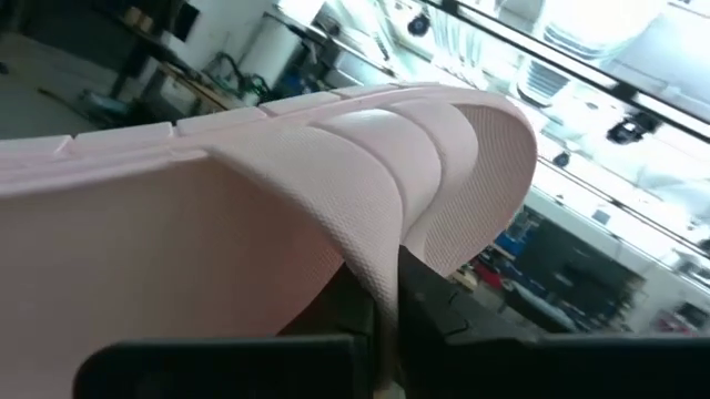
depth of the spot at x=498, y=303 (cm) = 290
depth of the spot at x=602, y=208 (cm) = 406
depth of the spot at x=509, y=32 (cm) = 233
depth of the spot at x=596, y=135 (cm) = 395
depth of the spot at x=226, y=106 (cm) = 321
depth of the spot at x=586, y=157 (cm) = 418
